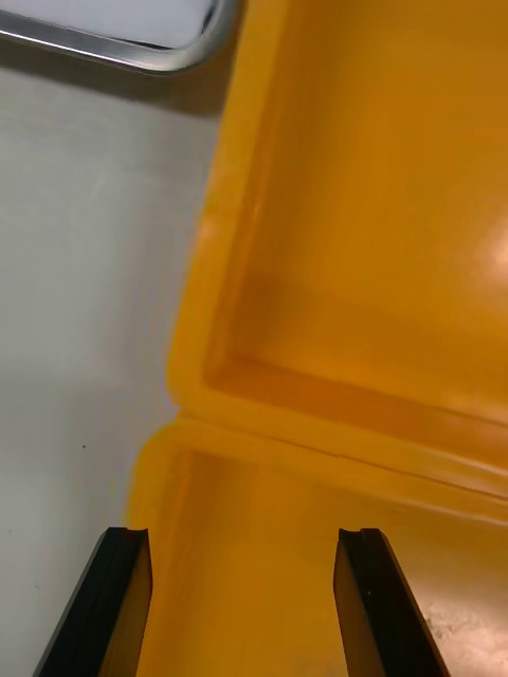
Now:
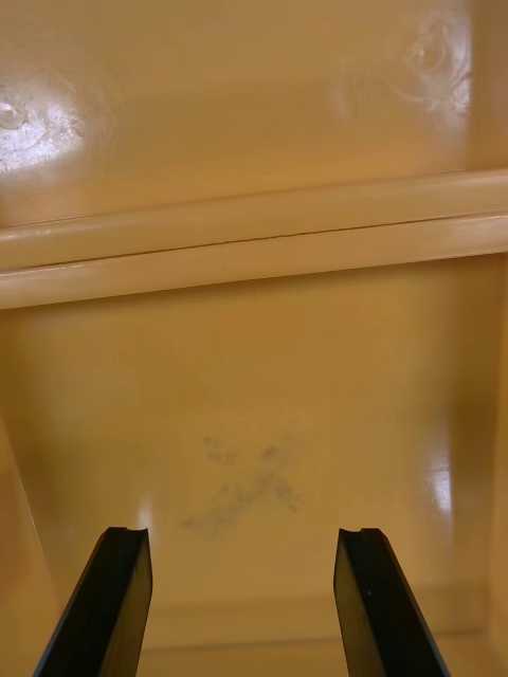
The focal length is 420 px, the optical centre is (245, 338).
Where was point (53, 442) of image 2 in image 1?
[216, 550]
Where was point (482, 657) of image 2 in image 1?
out of view
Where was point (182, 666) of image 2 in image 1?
out of view
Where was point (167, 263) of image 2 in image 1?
[463, 499]
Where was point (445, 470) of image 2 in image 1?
out of view
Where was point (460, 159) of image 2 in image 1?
out of view
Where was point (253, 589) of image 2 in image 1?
out of view
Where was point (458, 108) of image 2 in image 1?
out of view
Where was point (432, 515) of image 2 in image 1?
out of view
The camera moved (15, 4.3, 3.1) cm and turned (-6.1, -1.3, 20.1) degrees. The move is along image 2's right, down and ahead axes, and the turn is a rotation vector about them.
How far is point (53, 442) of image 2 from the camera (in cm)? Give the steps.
Same point in image 1: (216, 550)
Lens distortion: small
With the camera's turn undone = (216, 550) rotated by (6.1, 1.3, -20.1) degrees = (290, 493)
Parallax in x = 290 − 53 = 237 px
Pixels from centre = 290 − 245 = 45 px
Depth = (focal length × move right − pixels from centre × move ahead) / parallax = (420 × 15 − 45 × 3.1) / 237 = (6300 − 139.5) / 237 = 6160.5 / 237 = 26.0 cm
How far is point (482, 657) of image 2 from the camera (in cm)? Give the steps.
Same point in image 1: out of view, so can't triangulate
Depth ≈ 27.5 cm
